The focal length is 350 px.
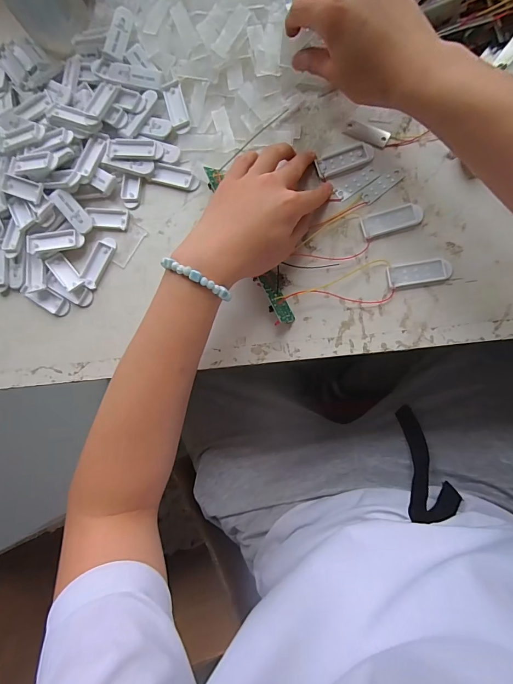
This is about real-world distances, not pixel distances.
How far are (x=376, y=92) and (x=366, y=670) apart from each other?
0.40 meters

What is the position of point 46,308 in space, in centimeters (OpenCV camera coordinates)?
(-22.9, -3.6, 38.4)

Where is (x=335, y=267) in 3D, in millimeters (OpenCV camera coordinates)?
(78, -73, 348)

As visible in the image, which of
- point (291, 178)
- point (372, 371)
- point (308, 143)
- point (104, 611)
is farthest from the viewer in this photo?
point (372, 371)

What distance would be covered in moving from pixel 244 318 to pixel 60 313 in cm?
20.4

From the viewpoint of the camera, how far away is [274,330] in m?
0.35

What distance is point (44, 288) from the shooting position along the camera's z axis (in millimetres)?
384

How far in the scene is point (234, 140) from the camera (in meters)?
0.37

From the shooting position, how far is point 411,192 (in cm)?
34.4

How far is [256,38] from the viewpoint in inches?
13.78

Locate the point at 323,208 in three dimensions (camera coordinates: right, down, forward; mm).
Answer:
(68, -134, 356)

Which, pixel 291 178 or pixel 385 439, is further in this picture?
pixel 385 439

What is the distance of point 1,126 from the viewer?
15.59 inches

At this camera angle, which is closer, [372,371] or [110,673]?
[110,673]

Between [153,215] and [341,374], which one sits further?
[341,374]

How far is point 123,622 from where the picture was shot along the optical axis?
225mm

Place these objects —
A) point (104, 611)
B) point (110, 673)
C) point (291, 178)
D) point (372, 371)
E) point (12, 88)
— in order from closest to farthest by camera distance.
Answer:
point (110, 673) → point (104, 611) → point (291, 178) → point (12, 88) → point (372, 371)

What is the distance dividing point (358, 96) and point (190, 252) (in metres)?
0.19

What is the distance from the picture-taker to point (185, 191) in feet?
1.24

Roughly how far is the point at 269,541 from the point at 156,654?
261 mm

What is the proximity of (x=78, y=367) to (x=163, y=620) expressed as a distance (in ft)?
0.82

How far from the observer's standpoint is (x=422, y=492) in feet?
1.28

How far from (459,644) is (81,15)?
0.67 meters
